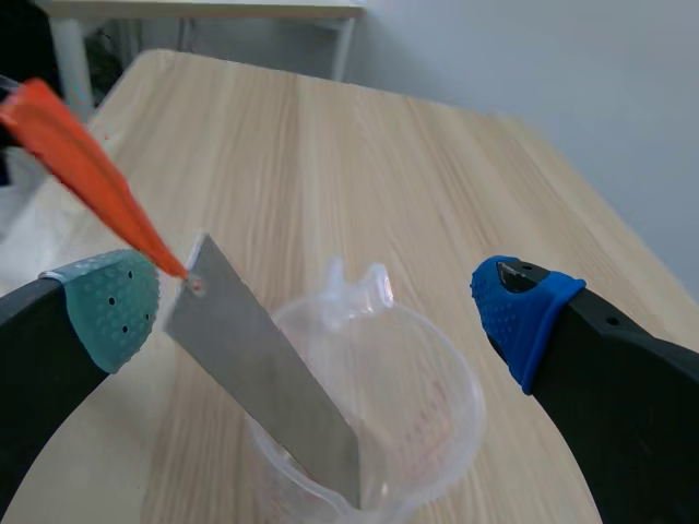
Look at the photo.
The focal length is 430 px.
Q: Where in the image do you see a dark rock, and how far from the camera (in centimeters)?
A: No dark rock in view, so I can't say.
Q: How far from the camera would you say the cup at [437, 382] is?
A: 28.3 cm
